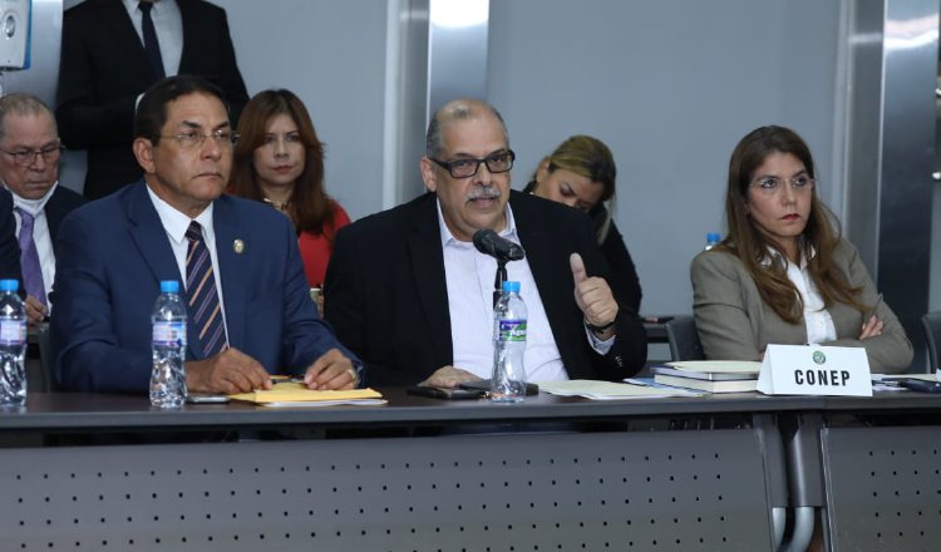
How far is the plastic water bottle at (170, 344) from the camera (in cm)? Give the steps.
Edge pixels: (168, 280), (167, 409)
Actual size parallel to the image plane ~ 24.3 cm
Size in pixels = sqrt((168 - 167)**2 + (409 - 280)**2) = 129 px
Focal length ~ 2610 px
Depth = focal length * actual size / size in pixels = 2610 * 24.3 / 129 = 491.7 cm
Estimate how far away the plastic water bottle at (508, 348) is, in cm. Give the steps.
Edge pixels: (514, 281), (507, 402)
Actual size parallel to the image plane ~ 25.0 cm
Size in pixels = sqrt((514 - 507)**2 + (402 - 281)**2) = 121 px
Depth = focal length * actual size / size in pixels = 2610 * 25.0 / 121 = 539.3 cm
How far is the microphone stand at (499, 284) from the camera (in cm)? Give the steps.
Edge pixels: (500, 259), (494, 308)
Actual size parallel to the image plane ~ 10.6 cm
Size in pixels = sqrt((500 - 494)**2 + (308 - 259)**2) = 49 px
Depth = focal length * actual size / size in pixels = 2610 * 10.6 / 49 = 564.6 cm
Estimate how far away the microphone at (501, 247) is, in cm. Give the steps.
Edge pixels: (473, 235), (524, 258)
Actual size parallel to the image plane ~ 11.5 cm
Size in pixels = sqrt((524 - 473)**2 + (258 - 235)**2) = 56 px
Depth = focal length * actual size / size in pixels = 2610 * 11.5 / 56 = 536.0 cm
